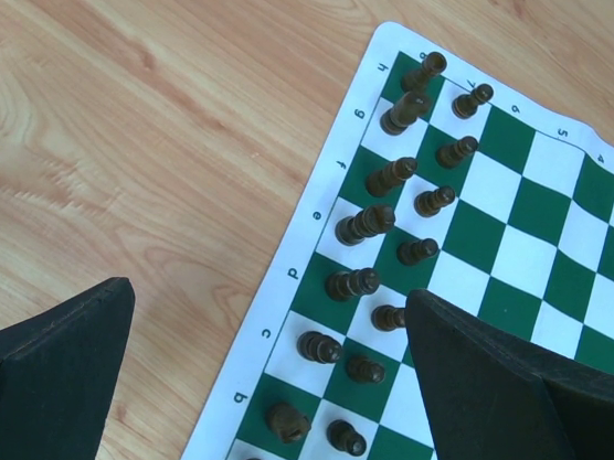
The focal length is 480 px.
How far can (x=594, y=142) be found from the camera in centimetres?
35.2

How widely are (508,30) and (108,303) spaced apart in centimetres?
34.3

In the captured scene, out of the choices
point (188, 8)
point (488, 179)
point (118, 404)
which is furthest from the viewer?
point (488, 179)

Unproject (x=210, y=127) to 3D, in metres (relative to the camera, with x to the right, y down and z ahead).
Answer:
(-0.057, -0.060, 0.276)

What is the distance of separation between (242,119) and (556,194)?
0.22m

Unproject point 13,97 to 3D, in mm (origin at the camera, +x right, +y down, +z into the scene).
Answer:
(-160, -73, 247)

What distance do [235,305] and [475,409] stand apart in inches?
6.95

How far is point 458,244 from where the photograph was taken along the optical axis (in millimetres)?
305

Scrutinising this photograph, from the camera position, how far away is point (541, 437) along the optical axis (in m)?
0.08

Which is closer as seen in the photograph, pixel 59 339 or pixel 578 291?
pixel 59 339

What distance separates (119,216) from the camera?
0.25m

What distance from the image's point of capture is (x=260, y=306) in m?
0.26

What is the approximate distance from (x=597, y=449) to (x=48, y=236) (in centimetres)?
24.8

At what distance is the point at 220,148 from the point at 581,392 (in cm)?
23.3

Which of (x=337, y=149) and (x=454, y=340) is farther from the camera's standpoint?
(x=337, y=149)

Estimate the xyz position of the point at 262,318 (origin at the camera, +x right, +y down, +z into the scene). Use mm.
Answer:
(-25, 49, 262)

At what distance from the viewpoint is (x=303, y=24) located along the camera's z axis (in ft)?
1.00

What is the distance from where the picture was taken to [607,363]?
321 mm

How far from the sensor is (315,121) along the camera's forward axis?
0.29 m

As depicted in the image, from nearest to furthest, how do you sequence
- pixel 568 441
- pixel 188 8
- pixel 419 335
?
pixel 568 441, pixel 419 335, pixel 188 8

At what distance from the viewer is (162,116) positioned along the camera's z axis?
26.9 cm

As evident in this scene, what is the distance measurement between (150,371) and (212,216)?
0.09 m

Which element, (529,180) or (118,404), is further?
(529,180)
